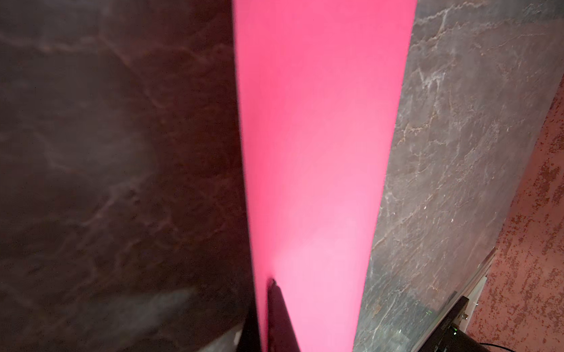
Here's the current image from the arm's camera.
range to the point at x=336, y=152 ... 4 inches.
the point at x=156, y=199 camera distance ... 2 inches.
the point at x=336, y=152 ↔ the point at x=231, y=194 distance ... 2 inches.
